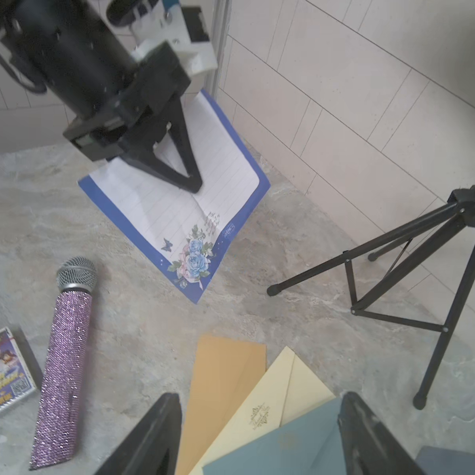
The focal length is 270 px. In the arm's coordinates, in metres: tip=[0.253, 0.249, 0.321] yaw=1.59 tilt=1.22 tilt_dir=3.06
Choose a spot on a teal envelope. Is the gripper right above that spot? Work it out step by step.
Teal envelope: at (302, 449)
Spot straight below the gripper: below the picture
Offset right in the picture ~ 0.155 m
Offset up in the picture ~ 0.034 m
Picture right, in the arm's axes = (cos(yaw), sin(yaw)) = (cos(1.59), sin(1.59)) = (-0.019, 1.000)
Picture up, in the arm's axes = (-sin(yaw), cos(yaw)) = (-1.000, -0.019)
Move = offset right * picture right + offset up * picture up = 0.155 * (-0.019, 1.000) + 0.034 * (-1.000, -0.019) = (-0.037, 0.154) m
New position = tip + move = (0.253, 0.249) + (-0.037, 0.154) = (0.216, 0.403) m
Length of the move = sqrt((-0.037)**2 + 0.154**2) = 0.158 m
Lined up (within 0.02 m)? 0.158 >= 0.02, so no
